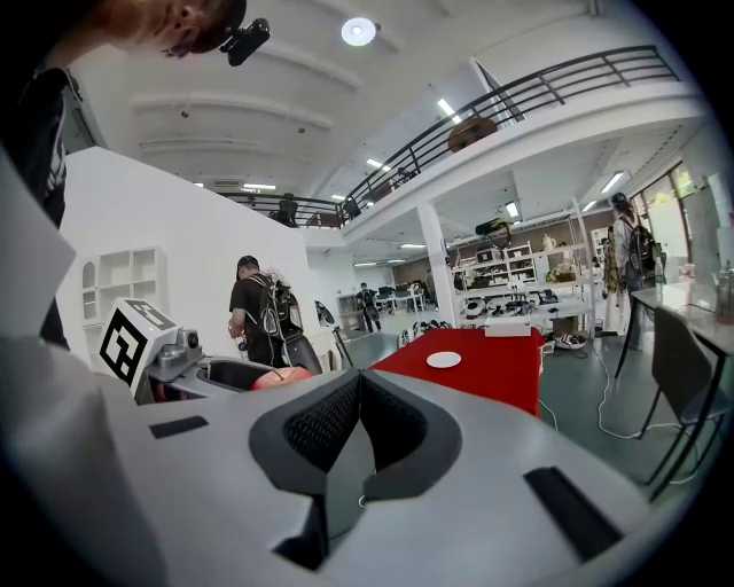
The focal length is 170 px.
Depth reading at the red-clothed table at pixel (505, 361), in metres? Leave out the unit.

0.56

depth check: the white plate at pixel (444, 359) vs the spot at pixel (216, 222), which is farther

spot at pixel (216, 222)

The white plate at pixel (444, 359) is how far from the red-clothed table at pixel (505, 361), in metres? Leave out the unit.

0.27

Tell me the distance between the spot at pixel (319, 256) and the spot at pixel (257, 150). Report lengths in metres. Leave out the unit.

3.96

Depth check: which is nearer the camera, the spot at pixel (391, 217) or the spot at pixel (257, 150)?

spot at pixel (391, 217)

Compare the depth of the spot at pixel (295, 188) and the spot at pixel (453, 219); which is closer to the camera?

spot at pixel (453, 219)

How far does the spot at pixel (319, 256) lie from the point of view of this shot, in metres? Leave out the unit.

5.51

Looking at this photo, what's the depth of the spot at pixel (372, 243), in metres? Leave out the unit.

5.25

